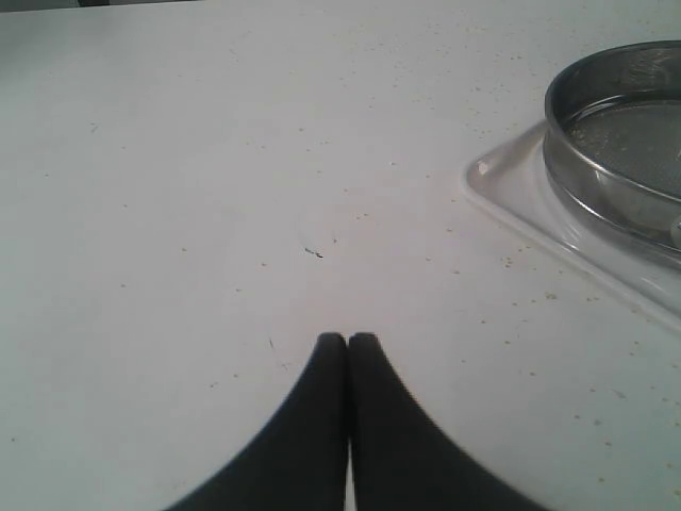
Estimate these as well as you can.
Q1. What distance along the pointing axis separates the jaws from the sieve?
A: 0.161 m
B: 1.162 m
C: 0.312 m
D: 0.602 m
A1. C

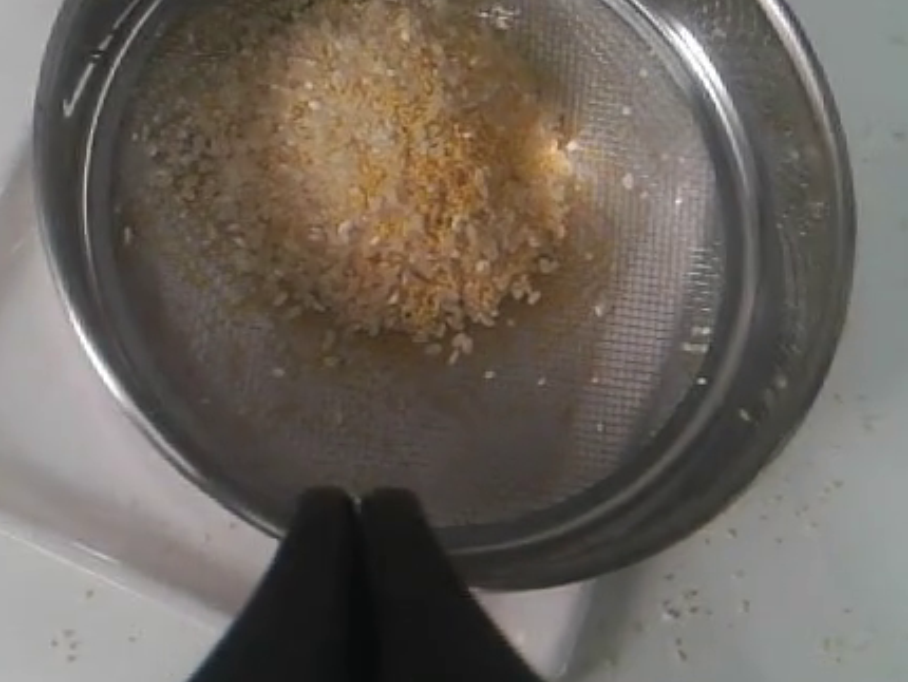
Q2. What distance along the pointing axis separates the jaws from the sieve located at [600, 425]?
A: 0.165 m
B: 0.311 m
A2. A

